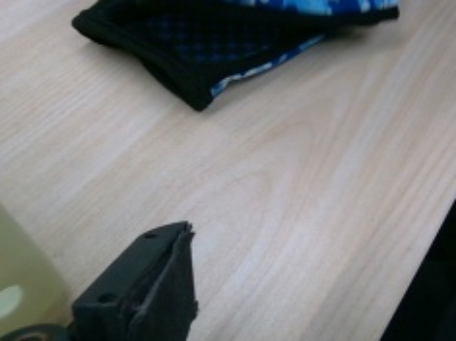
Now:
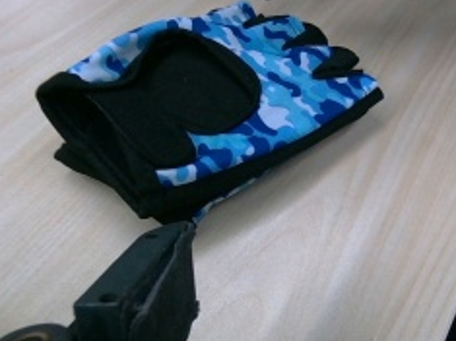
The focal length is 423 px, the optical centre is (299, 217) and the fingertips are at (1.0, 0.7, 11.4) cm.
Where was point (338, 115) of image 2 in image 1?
[352, 13]
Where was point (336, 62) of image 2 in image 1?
out of view
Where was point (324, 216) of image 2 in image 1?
[332, 116]
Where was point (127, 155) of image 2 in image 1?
[153, 29]
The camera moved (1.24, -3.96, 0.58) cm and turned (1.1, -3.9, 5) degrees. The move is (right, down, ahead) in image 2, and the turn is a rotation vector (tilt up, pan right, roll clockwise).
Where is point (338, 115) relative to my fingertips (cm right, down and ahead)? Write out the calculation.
Match in image 1: (352, 13)
Lens distortion: small
Without the rotation = (352, 13) rotated by (-1.1, 3.9, -5) degrees = (363, 16)
Shift in y = 16 − 115 = -99 px
Pixels from centre = 16 − 217 = -201 px
Depth = (focal length × move down − pixels from centre × move ahead) / shift = (423 × (-3.96) − (-201) × 0.58) / (-99) = (-1675.08 − (-116.58)) / (-99) = -1558.5 / (-99) = 15.7 cm
Right of the camera = (x − centre x) × depth / focal length = (338 − 299) × 15.7 / 423 = 1.4 cm
Down from the camera = (y − centre y) × depth / focal length = (115 − 217) × 15.7 / 423 = -3.8 cm
Offset = (right, down, depth) − fingertips = (1.4, -3.8, 15.7) − (1.0, 0.7, 11.4) = (0.4, -4.5, 4.3) cm
Would the fingertips close on that exact spot? no
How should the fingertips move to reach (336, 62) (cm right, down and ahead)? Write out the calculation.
Match in image 1: out of view, so can't triangulate
Depth ≈ 17.5 cm
Right of the camera = (x − centre x) × depth / focal length = (336 − 299) × 17.5 / 423 = 1.5 cm
Down from the camera = (y − centre y) × depth / focal length = (62 − 217) × 17.5 / 423 = -6.4 cm
Offset = (right, down, depth) − fingertips = (1.5, -6.4, 17.5) − (1.0, 0.7, 11.4) = (0.5, -7.1, 6.1) cm
Would the fingertips close on that exact spot? no
